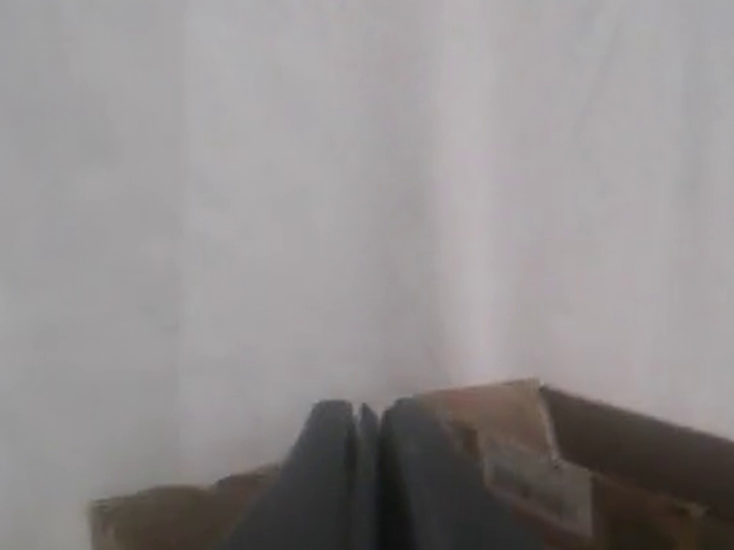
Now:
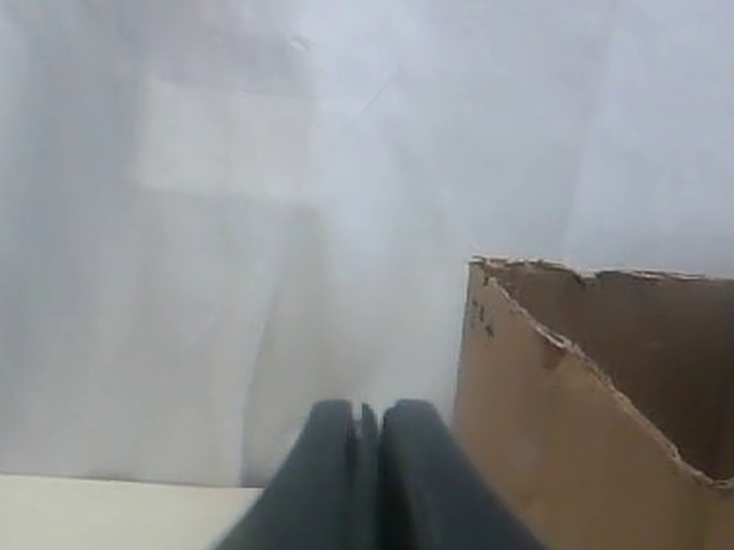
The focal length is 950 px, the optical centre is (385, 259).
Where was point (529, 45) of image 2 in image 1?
[105, 288]
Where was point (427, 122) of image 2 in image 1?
[12, 380]
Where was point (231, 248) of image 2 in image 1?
out of view
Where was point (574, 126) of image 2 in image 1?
[164, 353]
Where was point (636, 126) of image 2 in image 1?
[222, 341]
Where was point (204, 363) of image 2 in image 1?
out of view
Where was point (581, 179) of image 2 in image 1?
[181, 398]
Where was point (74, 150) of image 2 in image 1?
out of view
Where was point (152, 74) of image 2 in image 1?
out of view
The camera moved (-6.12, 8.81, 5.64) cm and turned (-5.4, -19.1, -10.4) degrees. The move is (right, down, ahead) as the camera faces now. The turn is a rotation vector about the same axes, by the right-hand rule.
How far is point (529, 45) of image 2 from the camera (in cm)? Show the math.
In image 1: (105, 288)
Lens distortion: small
Corrected for the turn = (105, 288) rotated by (5.4, 19.1, 10.4) degrees = (435, 178)
Disparity in y = 178 - 45 = 133 px
Pixels from centre = 178 - 259 = -81 px
Depth = (focal length * move down - pixels from centre * move ahead) / disparity = (950 * 8.81 - (-81) * 5.64) / 133 = (8369.5 - (-456.84)) / 133 = 8826.34 / 133 = 66.4 cm
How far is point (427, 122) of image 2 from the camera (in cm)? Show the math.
In image 1: (12, 380)
Lens distortion: small
Corrected for the turn = (12, 380) rotated by (5.4, 19.1, 10.4) degrees = (339, 248)
Disparity in y = 248 - 122 = 126 px
Pixels from centre = 248 - 259 = -11 px
Depth = (focal length * move down - pixels from centre * move ahead) / disparity = (950 * 8.81 - (-11) * 5.64) / 126 = (8369.5 - (-62.04)) / 126 = 8431.54 / 126 = 66.9 cm
